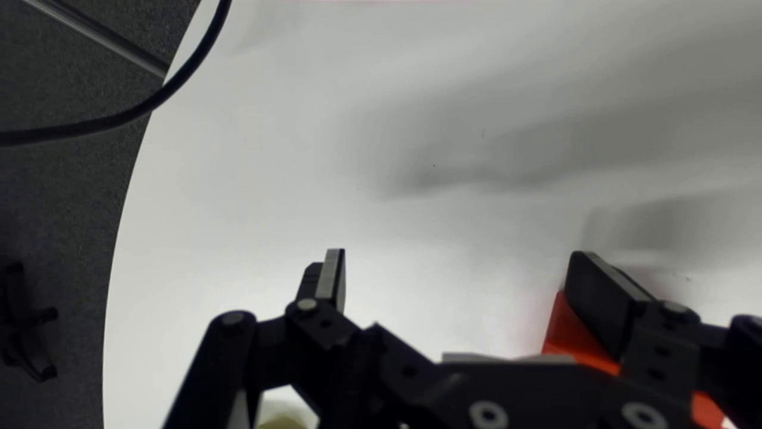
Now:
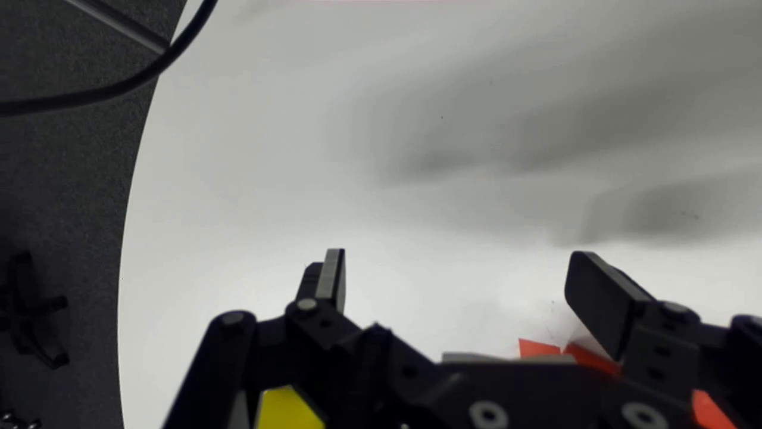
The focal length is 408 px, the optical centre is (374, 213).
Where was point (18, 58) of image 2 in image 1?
[19, 69]
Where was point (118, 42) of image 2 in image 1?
[119, 56]
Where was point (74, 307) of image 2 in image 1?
[64, 319]
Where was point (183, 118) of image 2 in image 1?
[175, 151]
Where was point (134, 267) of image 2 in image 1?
[122, 296]
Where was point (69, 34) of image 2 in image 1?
[71, 47]
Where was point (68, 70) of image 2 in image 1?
[69, 82]
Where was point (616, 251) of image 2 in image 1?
hidden
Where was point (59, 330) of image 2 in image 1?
[48, 342]
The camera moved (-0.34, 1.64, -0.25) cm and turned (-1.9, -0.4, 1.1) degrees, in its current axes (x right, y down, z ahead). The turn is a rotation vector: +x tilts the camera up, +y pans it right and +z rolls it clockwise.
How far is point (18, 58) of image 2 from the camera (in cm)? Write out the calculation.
Same point in image 1: (19, 69)
Lens distortion: small
Without the rotation = (19, 69) rotated by (1.9, 0.4, -1.1) degrees = (17, 61)
Shift in y = 61 - 58 = 3 px, too small to triangulate
Depth by eye: about 180.2 cm
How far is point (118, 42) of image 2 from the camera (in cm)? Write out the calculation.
Same point in image 1: (119, 56)
Lens distortion: small
Without the rotation = (119, 56) rotated by (1.9, 0.4, -1.1) degrees = (116, 46)
Shift in y = 46 - 42 = 4 px, too small to triangulate
Depth by eye: about 146.2 cm
